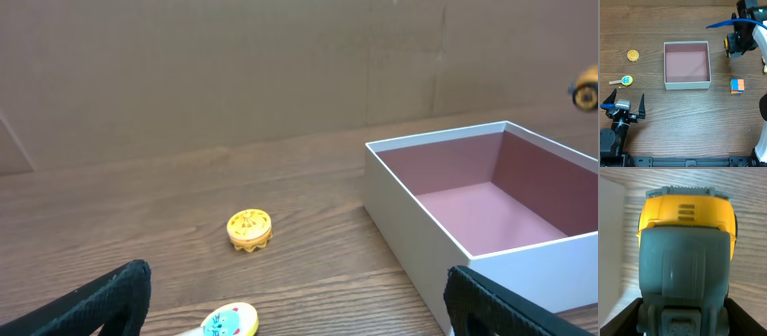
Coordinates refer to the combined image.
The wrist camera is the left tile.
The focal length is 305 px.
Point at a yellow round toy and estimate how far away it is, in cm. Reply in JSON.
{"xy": [249, 229], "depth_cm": 34.2}
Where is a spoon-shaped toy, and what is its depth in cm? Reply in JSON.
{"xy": [229, 321], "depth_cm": 25.2}
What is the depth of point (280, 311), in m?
0.274
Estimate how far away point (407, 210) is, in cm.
27.4
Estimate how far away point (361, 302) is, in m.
0.276
